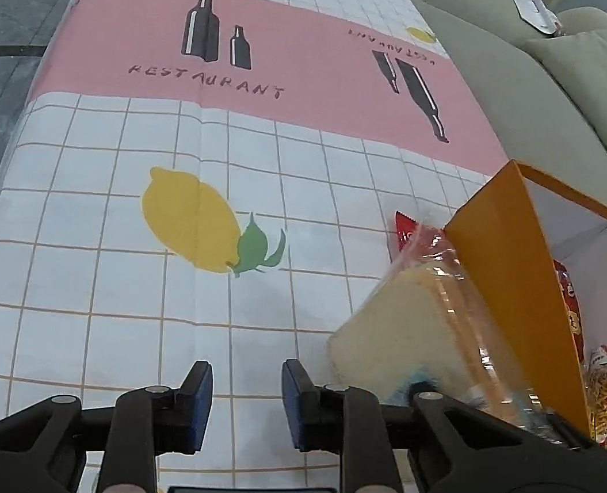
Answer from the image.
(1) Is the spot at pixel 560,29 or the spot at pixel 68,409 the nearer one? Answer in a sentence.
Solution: The closer one is the spot at pixel 68,409.
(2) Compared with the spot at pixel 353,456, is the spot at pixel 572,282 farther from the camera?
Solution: yes
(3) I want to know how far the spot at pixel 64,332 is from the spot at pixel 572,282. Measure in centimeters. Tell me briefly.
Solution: ~52.8 centimeters
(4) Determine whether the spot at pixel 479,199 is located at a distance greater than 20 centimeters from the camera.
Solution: yes
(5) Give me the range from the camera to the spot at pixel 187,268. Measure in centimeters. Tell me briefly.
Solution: Maybe 29.4 centimeters.
